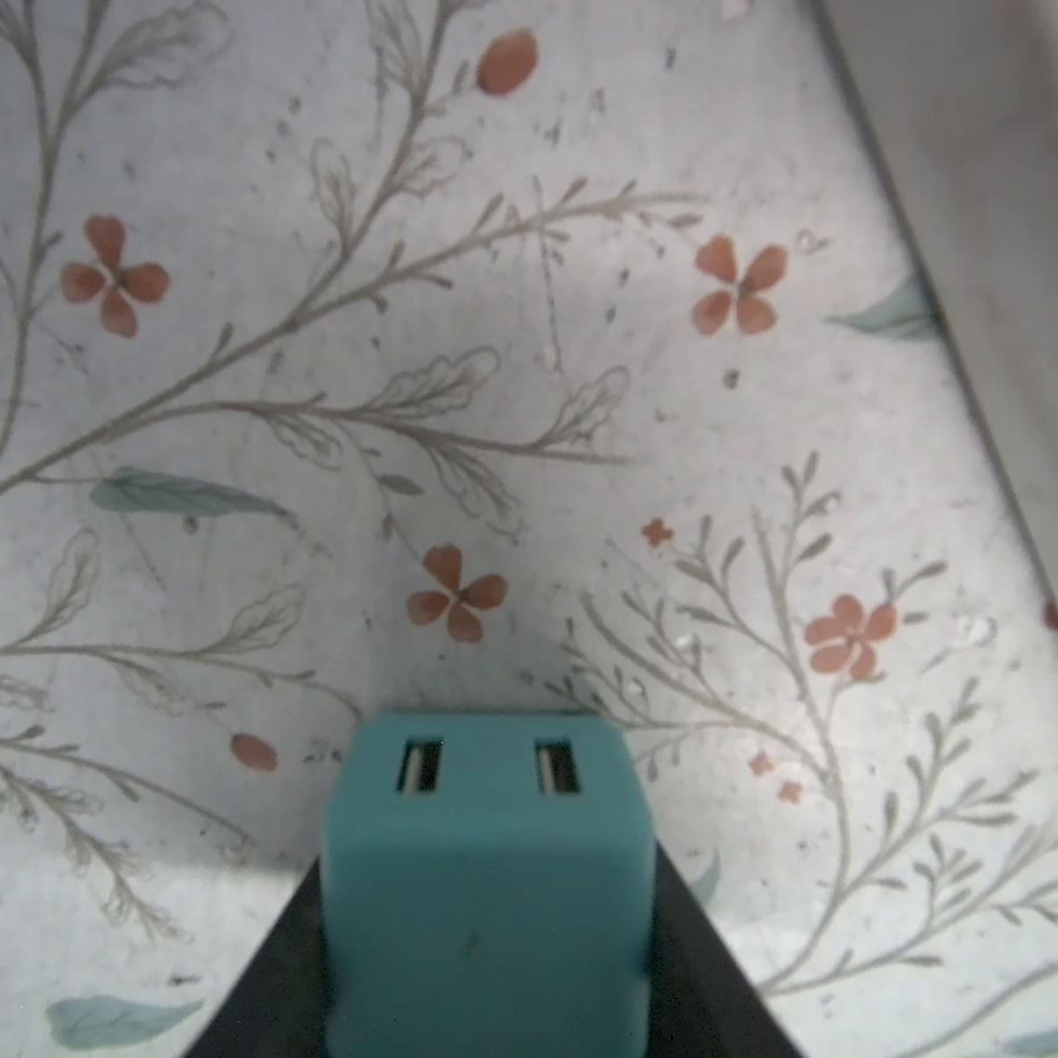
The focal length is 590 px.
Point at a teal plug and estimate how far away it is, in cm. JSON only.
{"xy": [487, 846], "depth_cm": 7.0}
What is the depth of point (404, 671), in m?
0.09
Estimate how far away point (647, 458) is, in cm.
8.4
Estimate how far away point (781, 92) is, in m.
0.07
